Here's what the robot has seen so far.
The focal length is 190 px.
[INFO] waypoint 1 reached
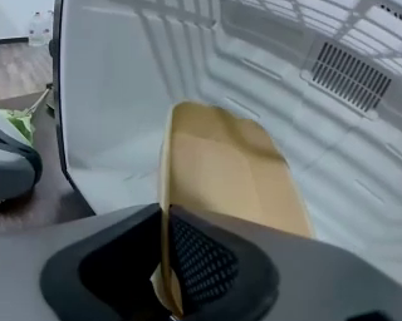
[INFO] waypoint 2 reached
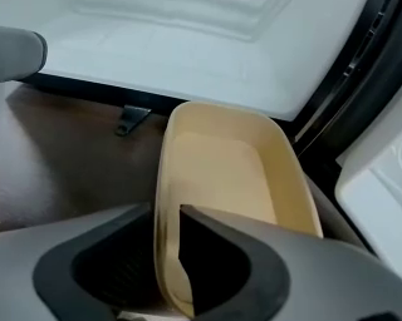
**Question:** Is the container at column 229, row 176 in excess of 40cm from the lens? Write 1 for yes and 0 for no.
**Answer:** 0

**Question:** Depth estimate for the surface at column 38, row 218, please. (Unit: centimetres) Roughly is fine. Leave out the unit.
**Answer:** 13

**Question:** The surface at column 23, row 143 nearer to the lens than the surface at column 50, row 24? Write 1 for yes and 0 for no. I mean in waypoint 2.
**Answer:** 1

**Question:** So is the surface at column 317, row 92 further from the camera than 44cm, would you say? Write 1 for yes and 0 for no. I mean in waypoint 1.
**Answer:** 0

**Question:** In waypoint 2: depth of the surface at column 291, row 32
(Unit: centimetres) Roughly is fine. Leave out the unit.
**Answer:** 20

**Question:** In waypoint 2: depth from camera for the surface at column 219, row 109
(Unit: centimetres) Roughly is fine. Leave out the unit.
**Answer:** 17

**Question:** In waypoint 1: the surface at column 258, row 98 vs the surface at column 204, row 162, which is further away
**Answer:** surface at column 258, row 98

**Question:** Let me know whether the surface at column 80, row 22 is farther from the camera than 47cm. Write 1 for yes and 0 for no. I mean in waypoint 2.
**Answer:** 0

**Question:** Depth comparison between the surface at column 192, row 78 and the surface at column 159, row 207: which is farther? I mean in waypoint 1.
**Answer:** surface at column 192, row 78

